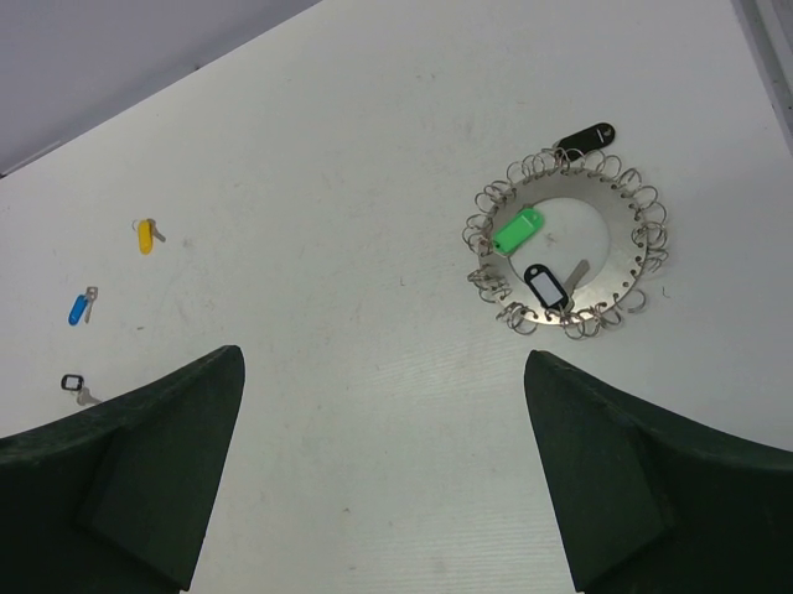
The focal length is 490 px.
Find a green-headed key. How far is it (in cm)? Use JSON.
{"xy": [517, 230], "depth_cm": 43.5}
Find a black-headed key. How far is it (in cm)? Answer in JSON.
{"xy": [543, 285], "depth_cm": 41.8}
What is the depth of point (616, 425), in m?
0.088
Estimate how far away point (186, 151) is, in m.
0.660
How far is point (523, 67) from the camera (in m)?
0.466
